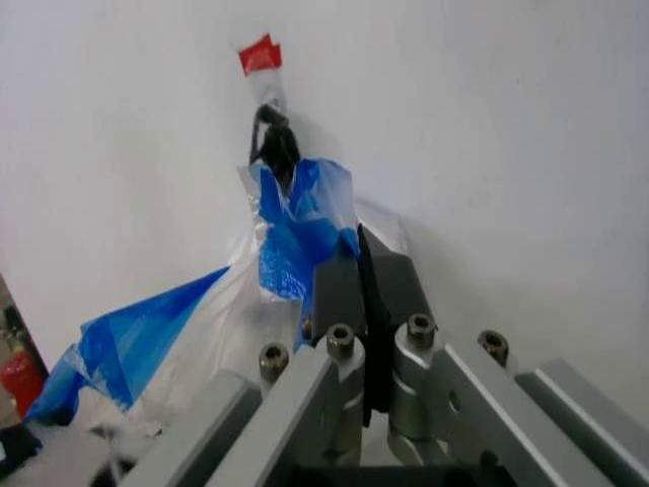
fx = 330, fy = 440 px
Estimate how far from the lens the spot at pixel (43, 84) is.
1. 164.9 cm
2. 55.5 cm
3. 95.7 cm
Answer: 2.
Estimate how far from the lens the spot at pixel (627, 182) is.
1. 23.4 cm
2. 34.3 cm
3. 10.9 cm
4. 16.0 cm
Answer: 2.
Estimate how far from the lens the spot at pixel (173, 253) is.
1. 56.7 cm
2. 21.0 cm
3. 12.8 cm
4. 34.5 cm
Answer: 1.
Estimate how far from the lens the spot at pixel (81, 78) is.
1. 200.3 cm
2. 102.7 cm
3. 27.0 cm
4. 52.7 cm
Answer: 4.
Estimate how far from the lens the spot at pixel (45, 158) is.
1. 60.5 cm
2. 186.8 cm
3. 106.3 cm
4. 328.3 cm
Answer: 1.
